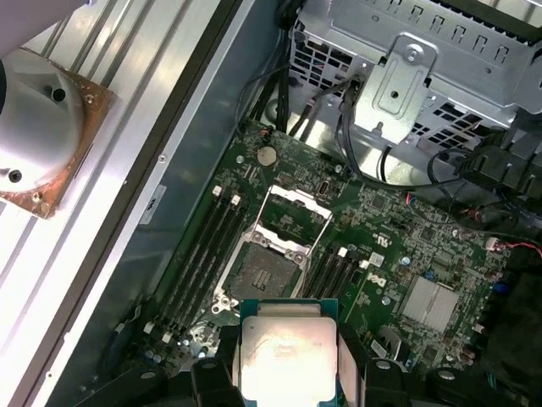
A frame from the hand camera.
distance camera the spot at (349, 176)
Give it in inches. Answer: 13.4 inches.
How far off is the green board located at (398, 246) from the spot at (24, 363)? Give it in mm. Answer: 416 millimetres.
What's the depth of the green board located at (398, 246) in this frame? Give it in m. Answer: 0.338 metres.
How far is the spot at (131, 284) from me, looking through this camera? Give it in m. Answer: 0.270 metres.
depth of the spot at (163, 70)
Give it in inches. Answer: 14.9 inches.
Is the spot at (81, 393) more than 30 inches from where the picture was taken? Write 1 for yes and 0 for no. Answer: 0
